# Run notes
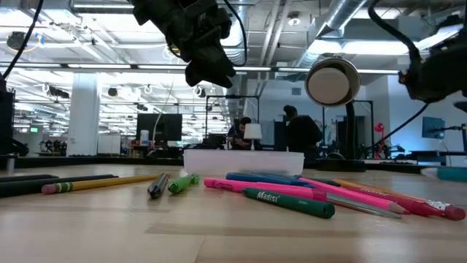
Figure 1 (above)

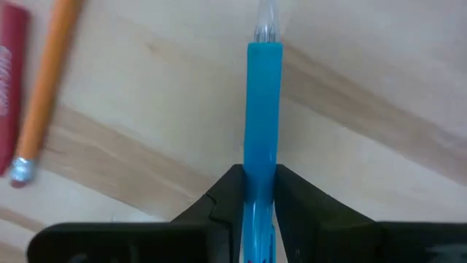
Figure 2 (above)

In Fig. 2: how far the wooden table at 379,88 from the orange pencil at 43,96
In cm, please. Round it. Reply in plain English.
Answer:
They're about 16 centimeters apart.
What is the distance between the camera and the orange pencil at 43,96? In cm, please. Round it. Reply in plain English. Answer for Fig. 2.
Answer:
Approximately 11 centimeters.
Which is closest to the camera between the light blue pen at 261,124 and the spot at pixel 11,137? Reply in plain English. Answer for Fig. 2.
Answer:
Pretty sure it's the light blue pen at 261,124.
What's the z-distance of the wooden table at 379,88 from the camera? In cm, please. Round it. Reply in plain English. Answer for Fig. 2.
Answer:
Roughly 11 centimeters from the viewpoint.
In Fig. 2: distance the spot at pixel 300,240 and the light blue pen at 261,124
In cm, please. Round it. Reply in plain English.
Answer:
Around 4 centimeters.
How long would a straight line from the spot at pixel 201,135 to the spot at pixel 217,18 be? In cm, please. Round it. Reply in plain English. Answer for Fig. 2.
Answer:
approx 5 centimeters
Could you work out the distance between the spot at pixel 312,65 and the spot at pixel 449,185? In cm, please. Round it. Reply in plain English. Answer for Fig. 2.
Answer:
~10 centimeters
